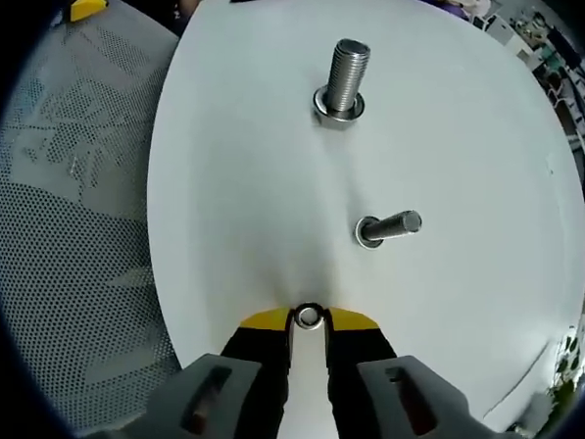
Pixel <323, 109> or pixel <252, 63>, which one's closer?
Pixel <323, 109>, by the look of it.
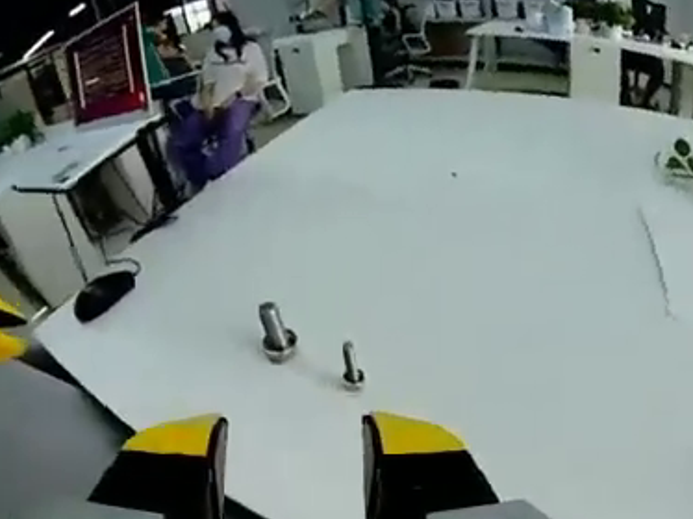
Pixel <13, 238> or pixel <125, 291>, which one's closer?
Pixel <125, 291>, by the look of it.
